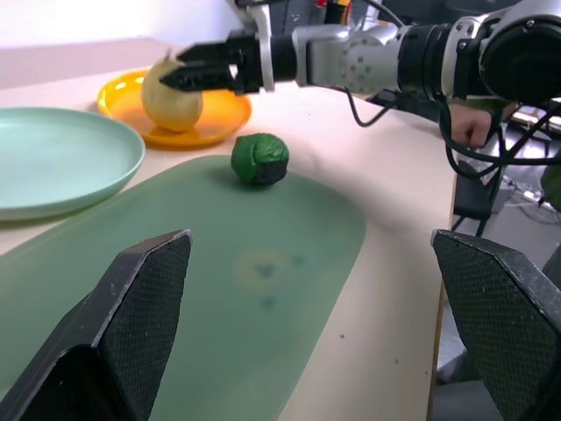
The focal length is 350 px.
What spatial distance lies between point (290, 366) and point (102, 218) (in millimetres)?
189

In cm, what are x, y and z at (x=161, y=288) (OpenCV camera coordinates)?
(-2.7, 1.8, 7.9)

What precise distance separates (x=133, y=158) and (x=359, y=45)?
24.9 centimetres

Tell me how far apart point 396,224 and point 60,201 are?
302 mm

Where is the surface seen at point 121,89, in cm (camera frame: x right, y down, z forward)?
(-22.1, -17.1, 47.8)

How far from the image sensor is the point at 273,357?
206 mm

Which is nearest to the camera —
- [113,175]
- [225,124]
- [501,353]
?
[501,353]

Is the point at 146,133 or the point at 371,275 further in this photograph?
the point at 146,133

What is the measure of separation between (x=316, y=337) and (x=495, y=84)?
0.758 feet

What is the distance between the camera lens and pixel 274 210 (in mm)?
334

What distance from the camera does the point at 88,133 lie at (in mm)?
381

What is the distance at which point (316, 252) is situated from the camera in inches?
11.61

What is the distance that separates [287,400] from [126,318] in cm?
15.2

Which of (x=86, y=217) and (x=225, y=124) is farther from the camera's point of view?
(x=225, y=124)

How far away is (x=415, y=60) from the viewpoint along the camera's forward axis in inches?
12.01

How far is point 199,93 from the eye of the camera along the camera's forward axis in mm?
410

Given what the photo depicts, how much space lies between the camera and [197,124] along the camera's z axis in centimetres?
46.5

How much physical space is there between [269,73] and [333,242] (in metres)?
0.188

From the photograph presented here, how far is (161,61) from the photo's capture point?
39.1cm

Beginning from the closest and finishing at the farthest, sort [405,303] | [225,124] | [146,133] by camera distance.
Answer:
[405,303]
[146,133]
[225,124]

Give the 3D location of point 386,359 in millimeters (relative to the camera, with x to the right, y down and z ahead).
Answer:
(68, 95, 221)

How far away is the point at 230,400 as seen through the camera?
0.181m

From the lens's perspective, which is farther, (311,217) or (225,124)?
(225,124)
